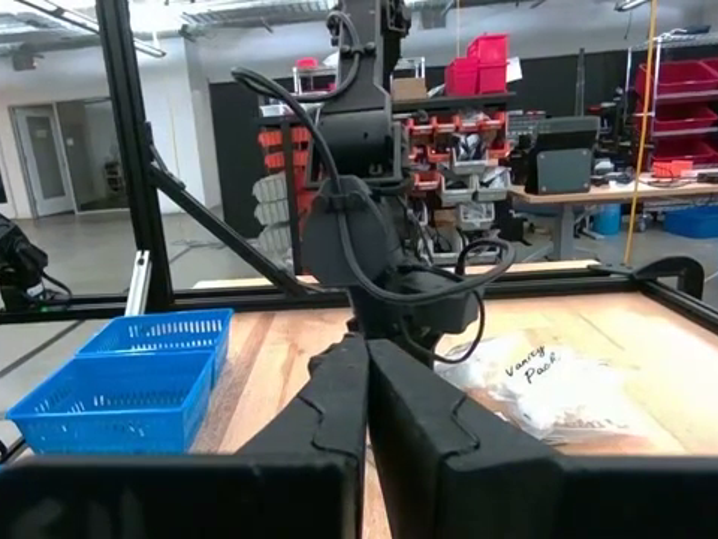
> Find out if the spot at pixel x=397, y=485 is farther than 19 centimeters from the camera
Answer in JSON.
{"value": false}
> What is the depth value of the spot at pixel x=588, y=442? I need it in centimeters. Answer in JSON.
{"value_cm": 41.1}
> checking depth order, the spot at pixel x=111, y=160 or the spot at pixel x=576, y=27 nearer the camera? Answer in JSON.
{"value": "spot at pixel x=576, y=27"}
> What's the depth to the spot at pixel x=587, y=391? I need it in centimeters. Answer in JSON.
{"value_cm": 42.7}
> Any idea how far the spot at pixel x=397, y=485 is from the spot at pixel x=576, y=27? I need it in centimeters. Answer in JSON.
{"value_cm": 478.5}
